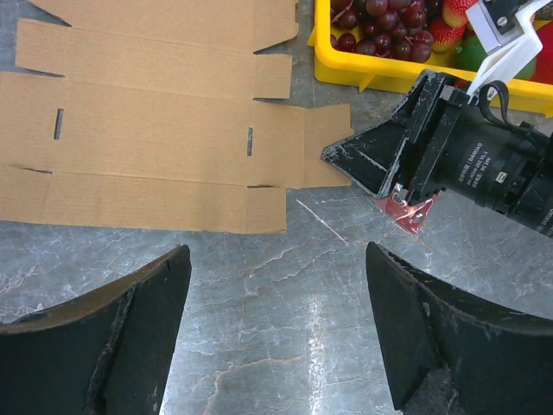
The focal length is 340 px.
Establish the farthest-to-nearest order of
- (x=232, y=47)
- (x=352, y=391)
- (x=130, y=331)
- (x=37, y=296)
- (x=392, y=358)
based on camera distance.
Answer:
1. (x=232, y=47)
2. (x=352, y=391)
3. (x=37, y=296)
4. (x=392, y=358)
5. (x=130, y=331)

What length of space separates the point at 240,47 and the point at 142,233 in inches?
8.41

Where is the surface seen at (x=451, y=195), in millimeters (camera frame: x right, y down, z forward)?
(191, -14, 379)

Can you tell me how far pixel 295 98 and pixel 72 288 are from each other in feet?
0.912

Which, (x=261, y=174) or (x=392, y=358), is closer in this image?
(x=392, y=358)

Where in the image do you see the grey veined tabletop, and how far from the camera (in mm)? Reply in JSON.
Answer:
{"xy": [276, 346], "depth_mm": 315}

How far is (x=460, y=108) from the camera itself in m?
0.228

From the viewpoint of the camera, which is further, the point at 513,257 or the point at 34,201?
the point at 513,257

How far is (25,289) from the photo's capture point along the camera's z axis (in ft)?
0.923

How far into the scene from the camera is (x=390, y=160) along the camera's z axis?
0.883 ft

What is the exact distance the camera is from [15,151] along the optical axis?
29.5 centimetres

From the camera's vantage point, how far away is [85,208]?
29.9 centimetres

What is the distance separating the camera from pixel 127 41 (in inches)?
12.99

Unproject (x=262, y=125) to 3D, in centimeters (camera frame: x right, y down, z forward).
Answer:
(-2.0, -8.4, 34.6)

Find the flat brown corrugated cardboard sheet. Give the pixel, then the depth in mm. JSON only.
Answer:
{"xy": [155, 130], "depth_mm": 323}

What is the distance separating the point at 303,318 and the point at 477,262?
207 millimetres

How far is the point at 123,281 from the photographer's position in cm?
10.1

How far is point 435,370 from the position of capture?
0.270ft

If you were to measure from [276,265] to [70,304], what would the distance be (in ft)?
0.819
